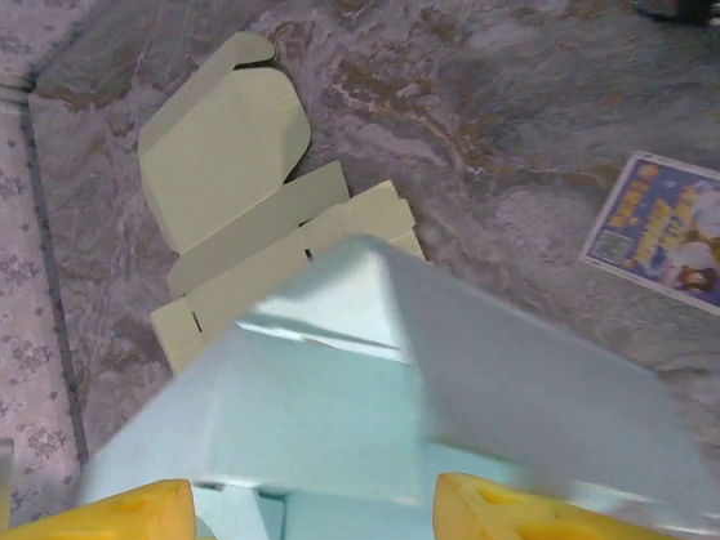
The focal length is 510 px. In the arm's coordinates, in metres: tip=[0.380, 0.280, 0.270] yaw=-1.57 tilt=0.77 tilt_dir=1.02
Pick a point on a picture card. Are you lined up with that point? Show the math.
Picture card: at (662, 232)
Where the gripper would land if lowered straight down: (591, 343)
Error right in the picture ≈ 0.034 m
Error up in the picture ≈ 0.059 m
Picture right, in the arm's axes = (cos(yaw), sin(yaw)) = (cos(-1.57), sin(-1.57)) = (0.001, -1.000)
Picture up, in the arm's axes = (-sin(yaw), cos(yaw)) = (1.000, 0.001)
Move = error right × picture right + error up × picture up = 0.034 × (0.001, -1.000) + 0.059 × (1.000, 0.001) = (0.059, -0.034) m
New position = tip + move = (0.380, 0.280) + (0.059, -0.034) = (0.439, 0.246) m
Length of the move = √(0.059² + (-0.034)²) = 0.068 m
Lined up (within 0.02 m)? 0.068 ≥ 0.02, so no
